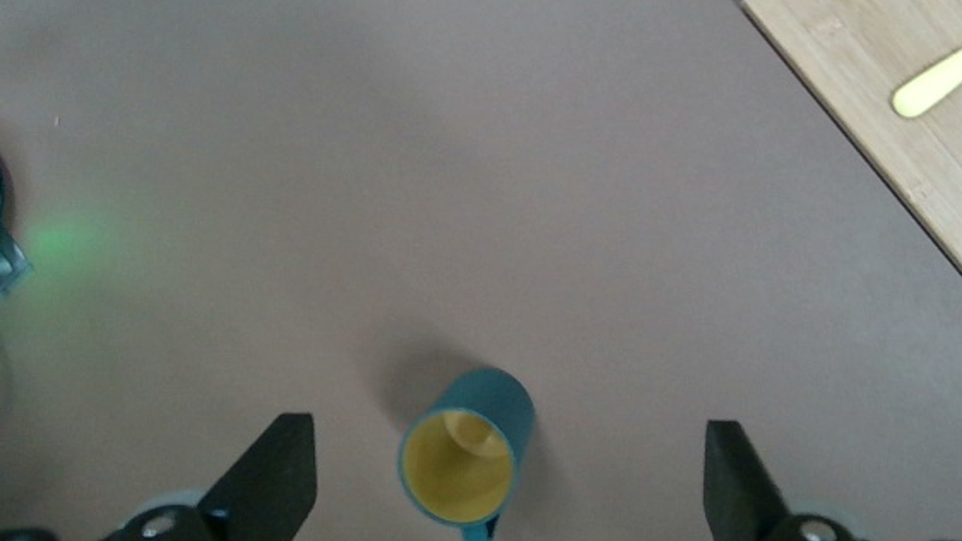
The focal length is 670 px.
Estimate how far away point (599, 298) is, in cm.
52.1
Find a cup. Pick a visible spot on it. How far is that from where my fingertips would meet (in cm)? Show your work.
Where the fingertips would meet: pixel (511, 455), depth ≈ 16.4 cm
Cup: pixel (463, 464), depth ≈ 51.3 cm
Forward = object depth - fingertip depth = 51.3 - 16.4 = 34.9 cm
Right of the fingertips ≈ -6.0 cm
Down from the fingertips ≈ 14.0 cm
Straight-line distance = √(forward² + right² + down²) = √(34.9² + (-6.0)² + 14.0²) = 38.1 cm
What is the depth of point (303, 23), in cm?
53.8
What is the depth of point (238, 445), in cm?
56.8
